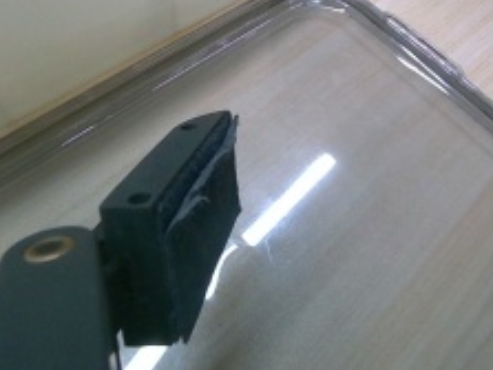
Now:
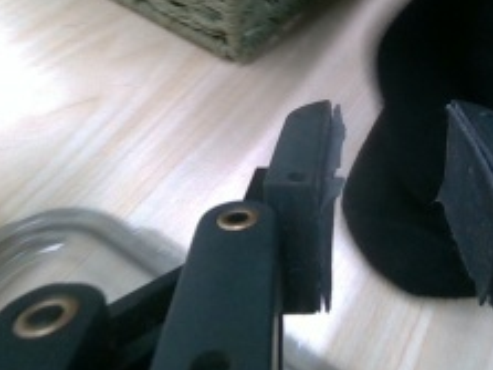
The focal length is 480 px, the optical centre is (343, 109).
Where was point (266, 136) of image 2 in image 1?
out of view
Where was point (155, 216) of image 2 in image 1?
[393, 9]
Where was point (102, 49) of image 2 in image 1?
out of view
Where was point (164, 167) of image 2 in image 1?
out of view
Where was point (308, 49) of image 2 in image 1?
out of view
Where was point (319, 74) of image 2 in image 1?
out of view
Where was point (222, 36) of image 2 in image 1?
out of view
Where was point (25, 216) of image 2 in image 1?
out of view
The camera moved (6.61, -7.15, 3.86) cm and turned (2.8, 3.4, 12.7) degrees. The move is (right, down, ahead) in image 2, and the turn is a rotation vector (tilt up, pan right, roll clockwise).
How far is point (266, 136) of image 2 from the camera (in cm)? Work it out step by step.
In image 1: out of view, so can't triangulate
Estimated depth ≈ 19.4 cm
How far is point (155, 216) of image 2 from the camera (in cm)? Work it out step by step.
In image 1: (393, 9)
Lens distortion: small
With the camera's turn undone = (393, 9) rotated by (-2.8, -3.4, -12.7) degrees = (344, 28)
Disparity in x = 344 - 155 = 189 px
Pixels from centre = 344 - 343 = 1 px
Depth = (focal length × move right - pixels from centre × move ahead) / disparity = (480 × 6.61 - 1 × 3.86) / 189 = (3172.8 - 3.86) / 189 = 3168.94 / 189 = 16.8 cm
